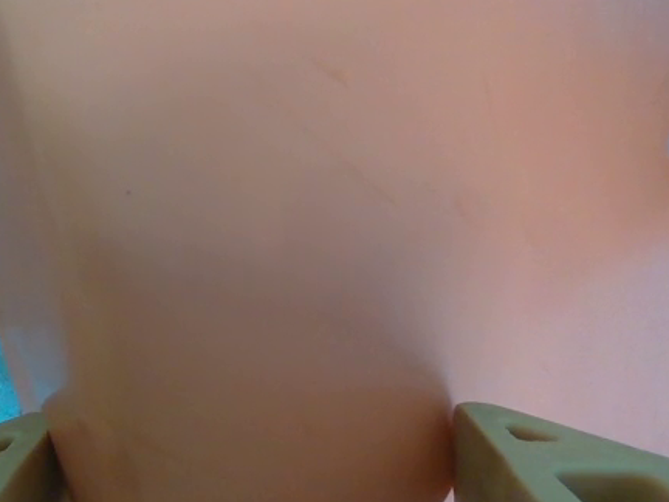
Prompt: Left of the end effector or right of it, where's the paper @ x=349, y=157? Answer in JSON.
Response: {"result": "right"}

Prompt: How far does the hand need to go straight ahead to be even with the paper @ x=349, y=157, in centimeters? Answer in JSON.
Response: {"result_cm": 1.3}

